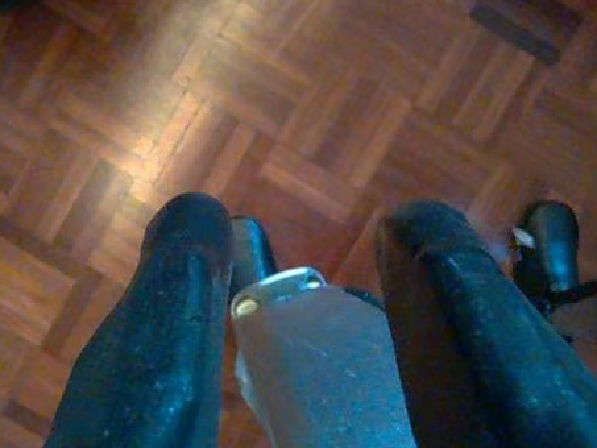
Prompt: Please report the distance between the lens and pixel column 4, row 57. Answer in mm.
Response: About 606 millimeters from the camera.

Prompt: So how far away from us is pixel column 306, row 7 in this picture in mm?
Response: I'd say 630 millimeters.

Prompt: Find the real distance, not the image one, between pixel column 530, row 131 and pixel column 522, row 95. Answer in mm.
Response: ~45 millimeters

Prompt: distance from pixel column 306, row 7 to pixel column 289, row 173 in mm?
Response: 202 millimeters or so.

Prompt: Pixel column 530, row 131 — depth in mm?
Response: Maybe 669 millimeters.

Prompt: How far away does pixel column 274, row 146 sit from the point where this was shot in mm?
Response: Maybe 645 millimeters.

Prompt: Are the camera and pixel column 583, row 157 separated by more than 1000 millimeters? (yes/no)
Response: no

